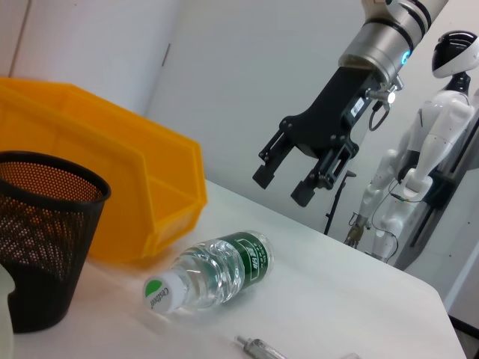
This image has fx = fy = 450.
The cap at pixel (x=163, y=289) measures 0.035 meters across.
The span of the bottle at pixel (x=220, y=267) from edge to edge is 0.057 meters.
The scene depth at the label at pixel (x=250, y=247) is 0.458 meters.
